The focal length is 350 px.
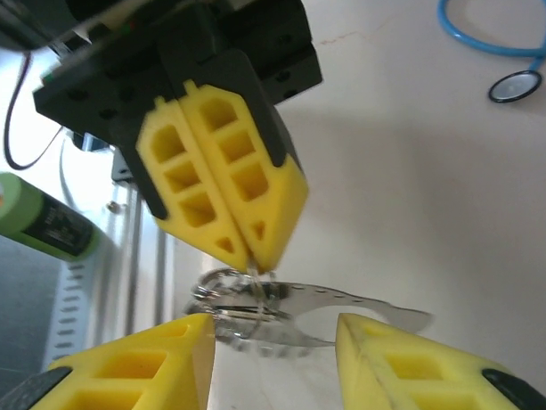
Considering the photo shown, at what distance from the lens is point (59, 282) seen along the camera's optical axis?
35.9 cm

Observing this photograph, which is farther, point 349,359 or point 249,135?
point 249,135

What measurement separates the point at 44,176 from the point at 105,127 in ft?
1.187

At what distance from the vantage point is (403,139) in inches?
14.20

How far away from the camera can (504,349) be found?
26.5 centimetres

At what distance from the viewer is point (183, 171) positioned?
0.114m

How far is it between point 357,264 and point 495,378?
256 mm

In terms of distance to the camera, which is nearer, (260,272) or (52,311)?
(260,272)

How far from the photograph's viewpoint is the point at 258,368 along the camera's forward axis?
290 millimetres

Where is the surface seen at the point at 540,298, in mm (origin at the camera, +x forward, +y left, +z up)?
(276, -212, -74)

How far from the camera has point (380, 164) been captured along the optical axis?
35.3 centimetres

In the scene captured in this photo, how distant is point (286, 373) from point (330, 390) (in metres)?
0.037

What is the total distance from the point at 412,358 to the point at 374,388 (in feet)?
0.048

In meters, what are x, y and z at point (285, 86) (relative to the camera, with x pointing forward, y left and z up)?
(0.159, -0.006, 0.054)

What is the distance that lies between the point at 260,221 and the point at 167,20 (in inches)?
2.93

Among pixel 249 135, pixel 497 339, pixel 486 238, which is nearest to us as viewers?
pixel 249 135

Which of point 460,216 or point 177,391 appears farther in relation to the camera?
point 460,216

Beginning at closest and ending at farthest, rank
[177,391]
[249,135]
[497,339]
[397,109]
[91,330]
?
[177,391] → [249,135] → [497,339] → [91,330] → [397,109]

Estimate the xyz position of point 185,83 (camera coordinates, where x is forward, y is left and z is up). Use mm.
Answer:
(112, 28, 39)

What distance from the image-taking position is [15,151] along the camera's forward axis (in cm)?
45.6

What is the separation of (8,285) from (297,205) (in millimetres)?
393

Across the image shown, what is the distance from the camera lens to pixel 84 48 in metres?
0.119

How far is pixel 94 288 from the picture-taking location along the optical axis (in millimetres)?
349
